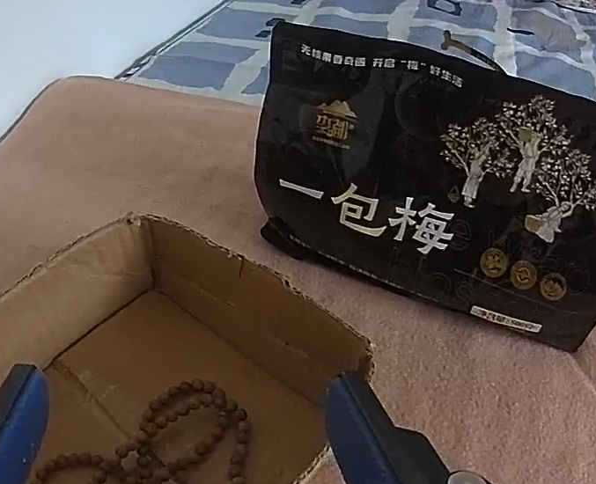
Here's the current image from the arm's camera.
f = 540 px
- viewer distance to the point at x=158, y=156: 452 millimeters
- viewer distance to the point at x=430, y=187: 307 millimeters
- the point at x=127, y=25 vs the point at x=7, y=464 nearer camera: the point at x=7, y=464
- depth reading for the point at x=555, y=359: 311 millimeters
- camera depth of the point at x=198, y=409: 275 millimeters
- sensor-to-point at x=141, y=374 distance: 289 millimeters
- 3D dist the point at x=198, y=409 to the point at x=127, y=25: 528 millimeters
